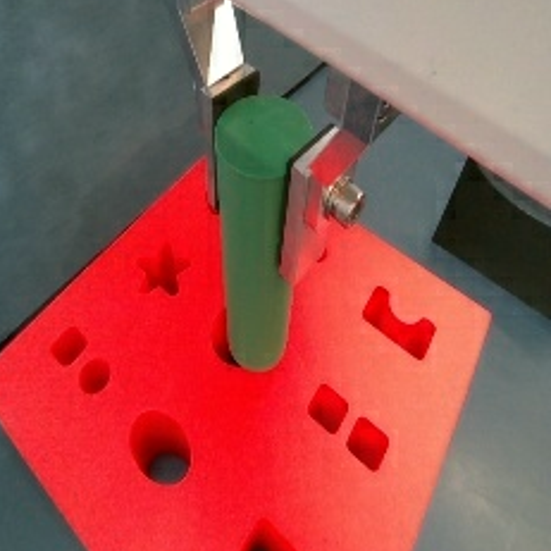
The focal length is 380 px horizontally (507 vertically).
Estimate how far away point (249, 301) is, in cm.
15.6
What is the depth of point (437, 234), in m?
0.33
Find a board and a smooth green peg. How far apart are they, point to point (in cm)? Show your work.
Board: pixel (227, 480), depth ≈ 19.1 cm
Smooth green peg: pixel (258, 230), depth ≈ 12.9 cm
Difference across the image ≈ 8.8 cm
Depth difference = 19.1 − 12.9 = 6.2 cm
Straight-line distance = √(difference across the image² + depth difference²) = √(8.8² + 6.2²) = 10.8 cm
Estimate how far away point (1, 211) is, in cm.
28.1
